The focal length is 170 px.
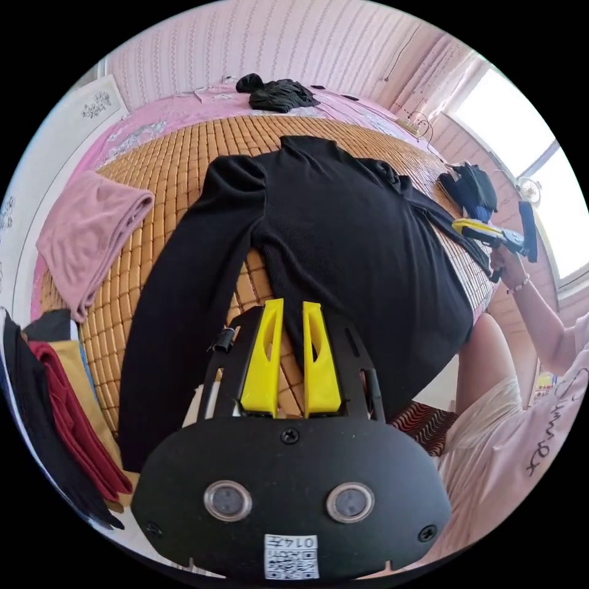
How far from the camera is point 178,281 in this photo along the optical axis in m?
0.226

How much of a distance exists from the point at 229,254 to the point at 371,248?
0.839 feet

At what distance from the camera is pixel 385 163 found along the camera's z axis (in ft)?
1.337

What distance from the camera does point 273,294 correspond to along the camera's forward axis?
0.826 feet

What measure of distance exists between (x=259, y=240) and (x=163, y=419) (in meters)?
0.316

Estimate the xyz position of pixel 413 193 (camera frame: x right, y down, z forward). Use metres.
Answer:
(0.382, -0.350, 0.423)

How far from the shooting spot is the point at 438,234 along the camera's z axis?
1.315 feet

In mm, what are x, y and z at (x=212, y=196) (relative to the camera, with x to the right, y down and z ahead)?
(-156, -193, 262)

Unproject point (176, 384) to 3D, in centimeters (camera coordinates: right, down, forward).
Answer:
(-17.0, 11.8, 19.1)

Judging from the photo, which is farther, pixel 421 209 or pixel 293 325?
pixel 421 209

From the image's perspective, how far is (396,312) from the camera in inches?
11.12

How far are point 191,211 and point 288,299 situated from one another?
243 mm

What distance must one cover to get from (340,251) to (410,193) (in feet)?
1.309

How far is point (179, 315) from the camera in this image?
0.215m

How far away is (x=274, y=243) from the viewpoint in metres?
0.257

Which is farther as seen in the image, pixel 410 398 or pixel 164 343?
pixel 410 398

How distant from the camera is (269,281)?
25.6cm

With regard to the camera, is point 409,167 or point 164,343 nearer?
point 164,343

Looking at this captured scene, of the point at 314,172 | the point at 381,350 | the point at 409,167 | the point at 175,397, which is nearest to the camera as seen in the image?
the point at 175,397

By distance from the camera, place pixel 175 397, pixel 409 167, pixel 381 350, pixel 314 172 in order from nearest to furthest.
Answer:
pixel 175 397, pixel 381 350, pixel 314 172, pixel 409 167

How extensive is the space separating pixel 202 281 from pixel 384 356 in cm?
31.0

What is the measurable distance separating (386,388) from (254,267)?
29.2cm

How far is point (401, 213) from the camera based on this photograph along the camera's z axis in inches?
14.44
